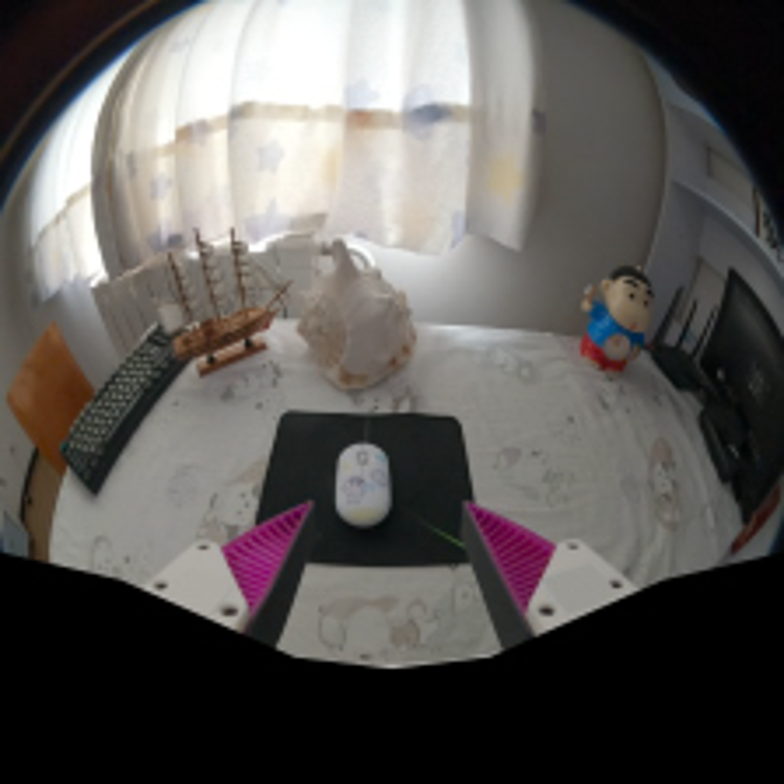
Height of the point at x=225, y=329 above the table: 6.9 cm
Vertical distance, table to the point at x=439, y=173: 28.3 cm
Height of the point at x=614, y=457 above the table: 0.0 cm
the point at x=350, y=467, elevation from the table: 3.2 cm
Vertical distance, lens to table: 32.6 cm
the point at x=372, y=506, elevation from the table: 3.2 cm
